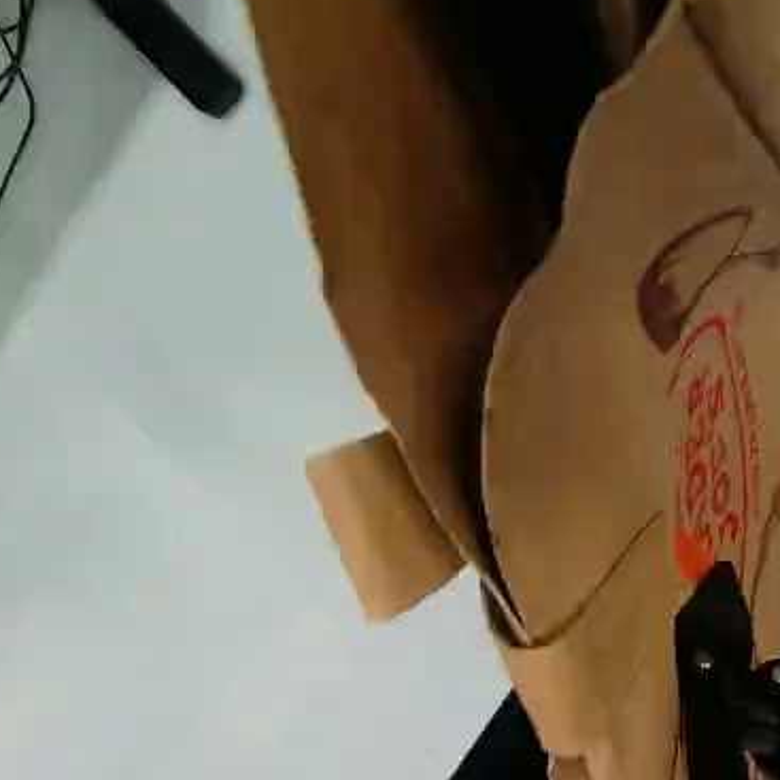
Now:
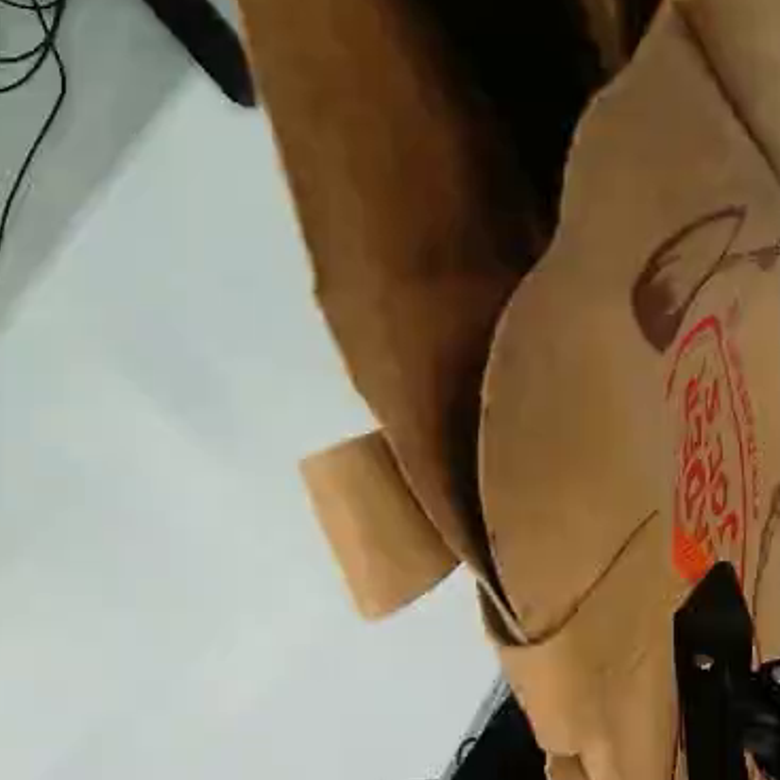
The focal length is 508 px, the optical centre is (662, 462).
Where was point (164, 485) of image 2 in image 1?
[162, 519]
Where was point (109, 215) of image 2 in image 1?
[88, 242]
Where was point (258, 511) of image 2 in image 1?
[257, 541]
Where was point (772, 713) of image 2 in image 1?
on the gripper
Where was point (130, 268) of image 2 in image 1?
[112, 296]
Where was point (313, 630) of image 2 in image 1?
[322, 661]
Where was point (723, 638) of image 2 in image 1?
on the gripper
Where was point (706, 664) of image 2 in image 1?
on the gripper
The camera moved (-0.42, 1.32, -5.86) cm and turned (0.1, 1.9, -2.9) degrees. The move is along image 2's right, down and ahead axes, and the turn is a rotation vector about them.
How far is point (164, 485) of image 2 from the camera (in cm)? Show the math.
Match in image 1: (162, 519)
Lens distortion: too large to triangulate
Depth ≈ 86.1 cm
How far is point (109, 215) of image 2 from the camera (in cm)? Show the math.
Match in image 1: (88, 242)
Lens distortion: too large to triangulate
Depth ≈ 76.6 cm
